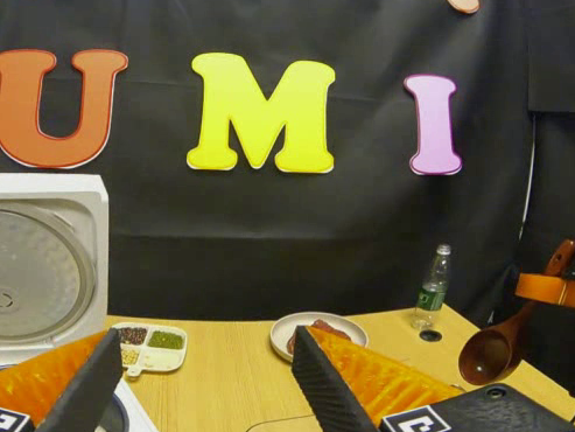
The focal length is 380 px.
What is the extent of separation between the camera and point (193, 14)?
66.0cm

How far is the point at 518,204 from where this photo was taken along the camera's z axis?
3.007 feet

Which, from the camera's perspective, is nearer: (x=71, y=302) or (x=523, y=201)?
(x=71, y=302)

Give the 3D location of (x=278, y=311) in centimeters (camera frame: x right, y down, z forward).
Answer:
(-1.6, 26.2, 87.7)

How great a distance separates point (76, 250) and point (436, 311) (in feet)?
2.31

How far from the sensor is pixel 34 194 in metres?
0.24

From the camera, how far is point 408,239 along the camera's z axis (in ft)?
3.01

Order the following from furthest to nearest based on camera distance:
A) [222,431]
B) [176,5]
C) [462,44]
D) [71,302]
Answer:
1. [462,44]
2. [176,5]
3. [222,431]
4. [71,302]

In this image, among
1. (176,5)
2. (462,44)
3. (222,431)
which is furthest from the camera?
(462,44)

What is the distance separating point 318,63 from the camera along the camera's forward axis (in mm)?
761

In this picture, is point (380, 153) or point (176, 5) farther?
point (380, 153)

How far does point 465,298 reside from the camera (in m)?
0.96

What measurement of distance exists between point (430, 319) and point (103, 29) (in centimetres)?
98.2

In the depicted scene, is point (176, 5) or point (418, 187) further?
point (418, 187)

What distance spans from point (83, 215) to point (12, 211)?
0.06 m

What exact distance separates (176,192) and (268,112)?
0.27 m

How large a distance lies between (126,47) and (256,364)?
0.73 m

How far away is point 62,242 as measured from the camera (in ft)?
0.94

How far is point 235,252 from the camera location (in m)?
0.81

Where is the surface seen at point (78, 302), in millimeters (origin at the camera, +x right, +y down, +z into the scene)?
(-208, 109, 331)

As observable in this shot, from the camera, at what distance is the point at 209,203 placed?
0.77 metres

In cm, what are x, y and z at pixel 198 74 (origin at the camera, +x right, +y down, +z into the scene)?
(-17.6, -33.0, 69.7)

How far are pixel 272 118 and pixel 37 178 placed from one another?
0.57 m
